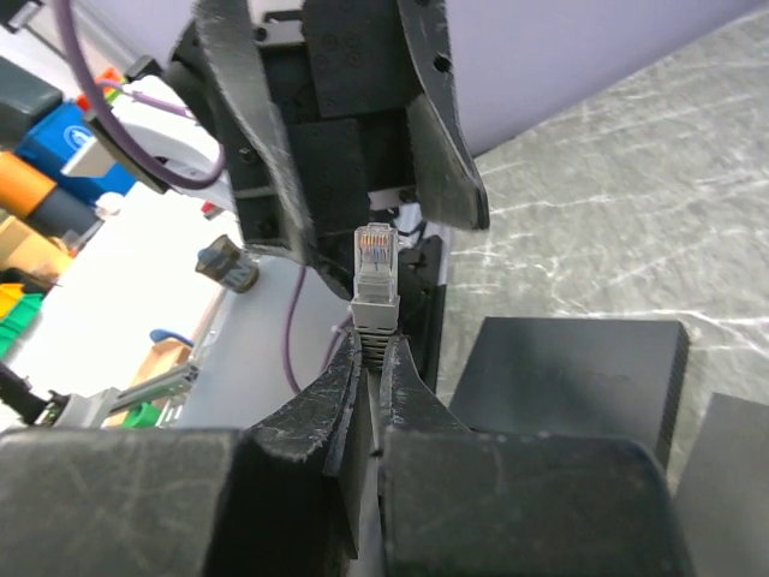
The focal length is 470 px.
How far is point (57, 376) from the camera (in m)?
2.021
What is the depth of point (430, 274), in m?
0.541
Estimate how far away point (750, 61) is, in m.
0.438
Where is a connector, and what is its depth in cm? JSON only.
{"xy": [375, 303], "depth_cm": 14.0}
